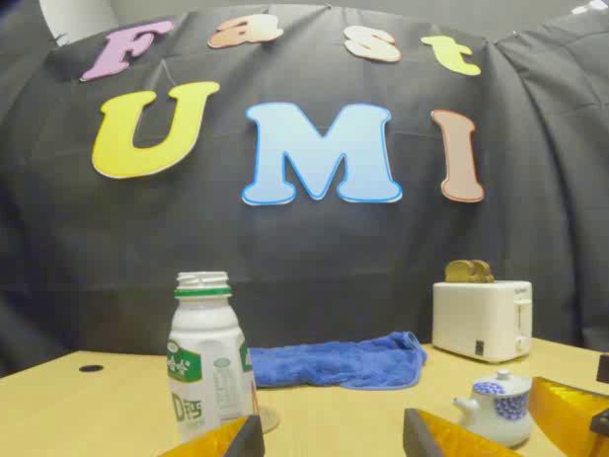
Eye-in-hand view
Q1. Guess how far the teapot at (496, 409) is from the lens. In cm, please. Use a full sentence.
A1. Seen from the camera, the teapot at (496, 409) lies at a depth of 20.1 centimetres.

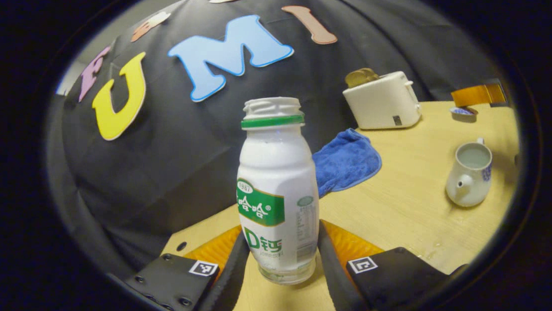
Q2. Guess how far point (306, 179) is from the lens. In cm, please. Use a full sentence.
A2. Seen from the camera, point (306, 179) lies at a depth of 8.7 centimetres.

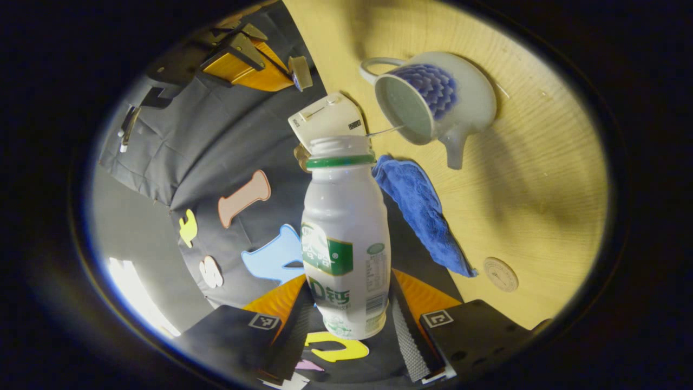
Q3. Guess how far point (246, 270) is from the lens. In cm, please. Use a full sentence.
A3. Seen from the camera, point (246, 270) lies at a depth of 59.2 centimetres.

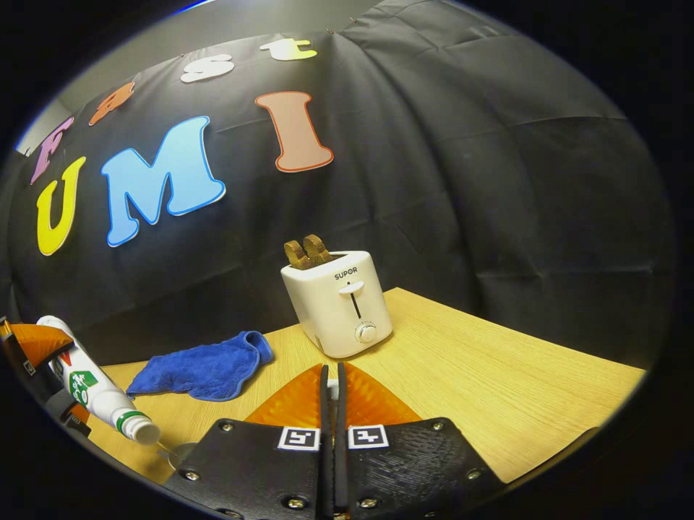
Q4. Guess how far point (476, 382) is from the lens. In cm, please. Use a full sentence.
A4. Seen from the camera, point (476, 382) lies at a depth of 19.0 centimetres.

